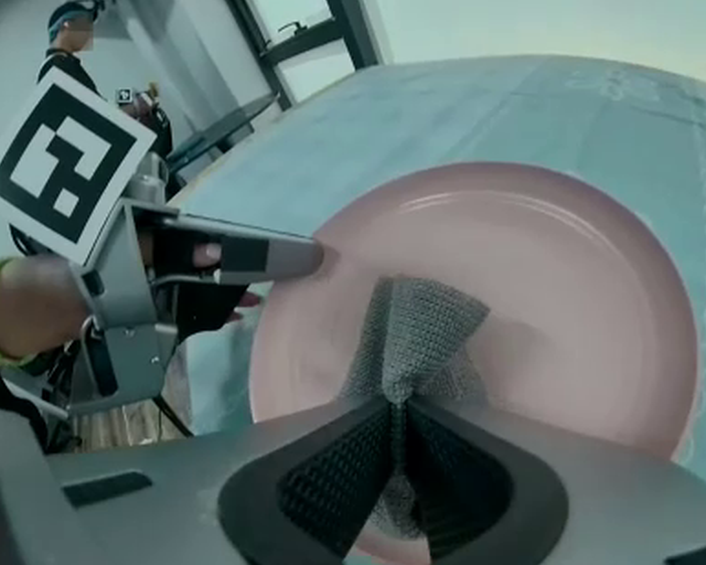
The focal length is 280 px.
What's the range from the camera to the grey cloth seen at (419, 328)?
11.1cm
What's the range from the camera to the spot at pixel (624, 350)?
10.5cm
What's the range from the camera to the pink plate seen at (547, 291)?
15.1cm
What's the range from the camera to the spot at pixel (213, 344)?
25.2cm
